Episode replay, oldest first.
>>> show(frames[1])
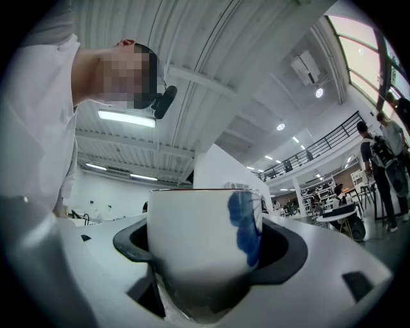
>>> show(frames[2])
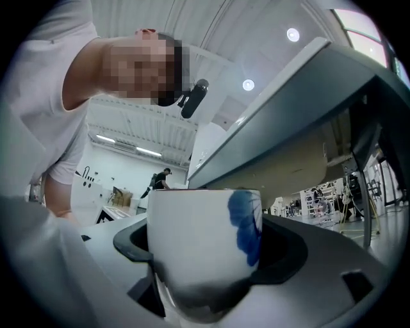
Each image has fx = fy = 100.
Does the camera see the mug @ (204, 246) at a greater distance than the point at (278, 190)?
No.

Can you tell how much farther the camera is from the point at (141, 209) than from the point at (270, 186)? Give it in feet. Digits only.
11.3

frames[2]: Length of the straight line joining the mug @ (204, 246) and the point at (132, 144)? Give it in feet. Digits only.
17.4

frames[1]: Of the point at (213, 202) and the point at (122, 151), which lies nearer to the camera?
point at (213, 202)

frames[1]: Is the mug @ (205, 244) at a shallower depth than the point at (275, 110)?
Yes.

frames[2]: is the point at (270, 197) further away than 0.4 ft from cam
Yes.

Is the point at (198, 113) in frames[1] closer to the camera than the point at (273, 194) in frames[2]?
No.

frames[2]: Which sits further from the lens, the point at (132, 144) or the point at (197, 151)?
point at (132, 144)

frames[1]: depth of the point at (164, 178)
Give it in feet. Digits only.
14.5

